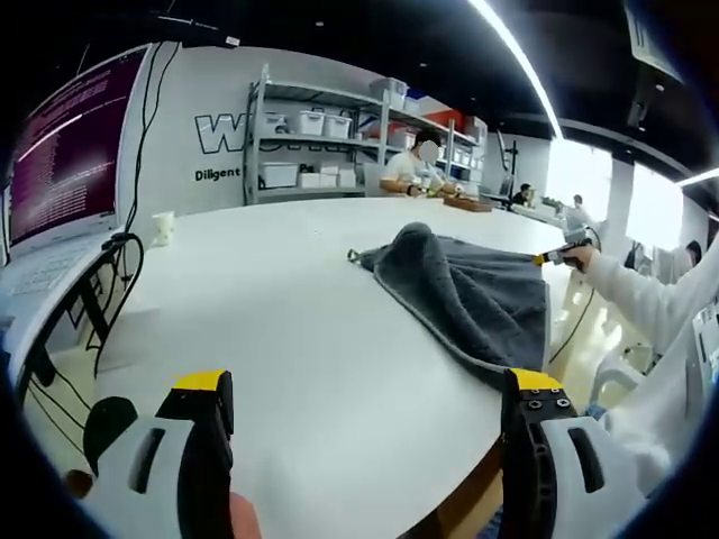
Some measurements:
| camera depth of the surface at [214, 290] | 32 cm |
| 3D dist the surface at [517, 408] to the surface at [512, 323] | 24 cm |
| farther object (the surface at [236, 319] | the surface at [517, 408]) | The surface at [236, 319] |
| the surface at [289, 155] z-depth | 256 cm |
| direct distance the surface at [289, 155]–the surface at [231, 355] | 288 cm |
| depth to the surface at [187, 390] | 7 cm |
